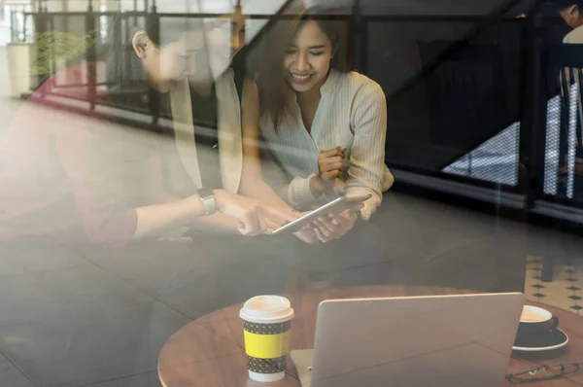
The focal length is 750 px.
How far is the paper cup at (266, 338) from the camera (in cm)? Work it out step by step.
Endpoints: (266, 294), (266, 382)
True span ≈ 11.3 cm
Apparent span = 382 − 294 = 88 px
Depth = focal length × true span / apparent span = 750 × 11.3 / 88 = 96.3 cm
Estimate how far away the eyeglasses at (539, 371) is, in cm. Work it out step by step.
Endpoints: (506, 378), (580, 367)
True span ≈ 10.2 cm
Apparent span = √((580 − 506)² + (378 − 367)²) = 75 px
Depth = focal length × true span / apparent span = 750 × 10.2 / 75 = 102.0 cm
